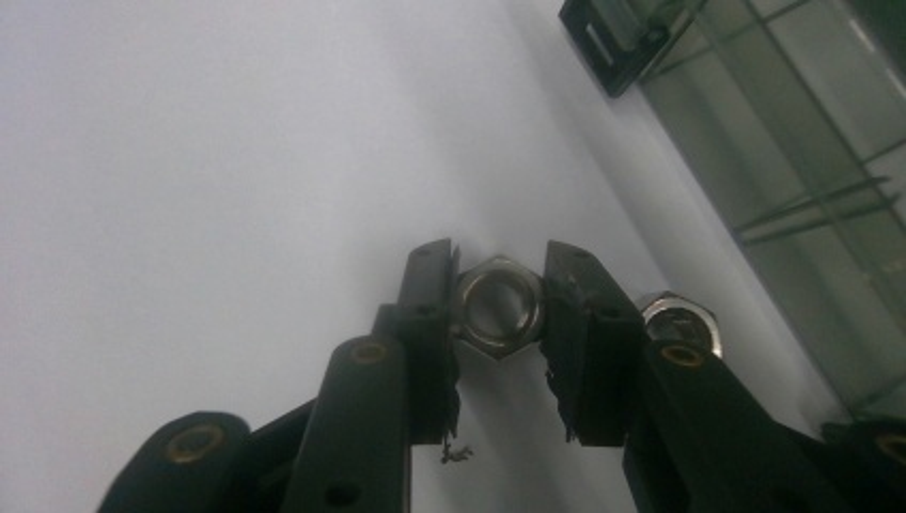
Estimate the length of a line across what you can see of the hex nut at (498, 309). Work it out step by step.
Actual size ≈ 2.0 cm
Edge pixels: (498, 257), (498, 358)
Apparent size = 358 − 257 = 101 px
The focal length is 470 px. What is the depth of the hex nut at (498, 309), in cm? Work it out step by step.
Distance = focal length × actual size ÷ apparent size = 470 × 2.0 ÷ 101 = 9.3 cm
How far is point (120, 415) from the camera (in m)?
0.112
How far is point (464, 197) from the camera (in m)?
0.119
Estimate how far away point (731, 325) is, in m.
0.113
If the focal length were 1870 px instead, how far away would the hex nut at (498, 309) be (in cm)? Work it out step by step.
Distance = focal length × actual size ÷ apparent size = 1870 × 2.0 ÷ 101 = 37.0 cm
